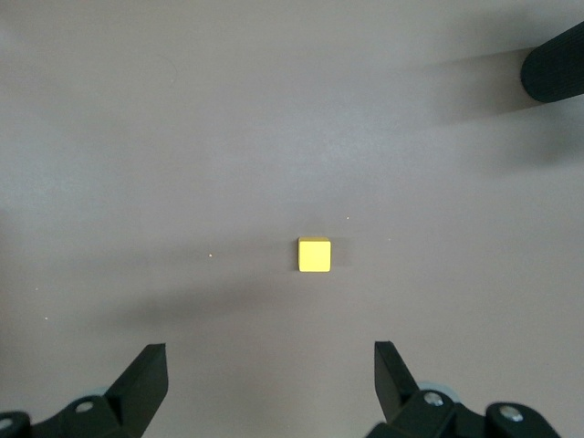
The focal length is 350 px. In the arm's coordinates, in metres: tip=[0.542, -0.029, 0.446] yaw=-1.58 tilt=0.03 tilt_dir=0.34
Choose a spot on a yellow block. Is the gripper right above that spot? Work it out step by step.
Yellow block: pixel (315, 255)
Spot straight below the gripper: (288, 232)
Offset right in the image: about 0.043 m
Offset up in the image: about -0.033 m
Image right, in the arm's axes = (cos(yaw), sin(yaw)) = (cos(-1.58), sin(-1.58)) = (-0.009, -1.000)
Image up, in the arm's axes = (-sin(yaw), cos(yaw)) = (1.000, -0.009)
Move = offset right * image right + offset up * image up = 0.043 * (-0.009, -1.000) + (-0.033) * (1.000, -0.009) = (-0.033, -0.043) m
New position = tip + move = (0.542, -0.029) + (-0.033, -0.043) = (0.509, -0.072) m
Length of the move = sqrt((-0.033)^2 + (-0.043)^2) = 0.054 m
Lined up (within 0.02 m)? 0.054 >= 0.02, so no
